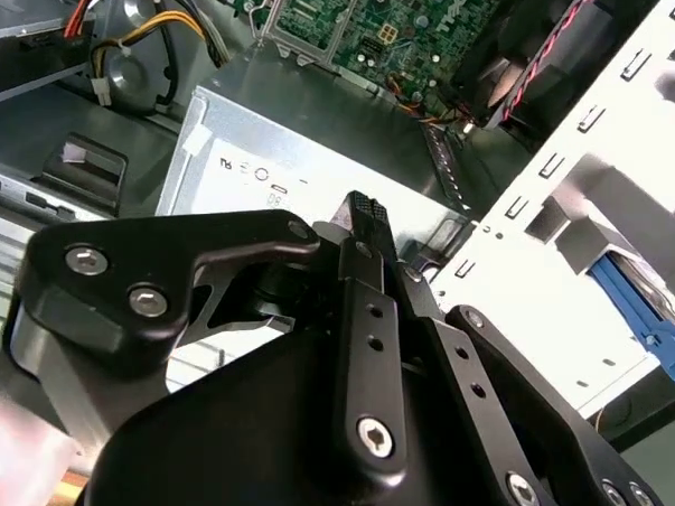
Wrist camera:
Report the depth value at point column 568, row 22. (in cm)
15.7 cm
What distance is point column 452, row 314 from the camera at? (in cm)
12.1 cm
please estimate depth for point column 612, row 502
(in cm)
7.7 cm
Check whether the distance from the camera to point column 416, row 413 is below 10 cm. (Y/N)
Y
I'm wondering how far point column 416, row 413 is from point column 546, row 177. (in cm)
13.9 cm
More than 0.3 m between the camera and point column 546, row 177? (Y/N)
N
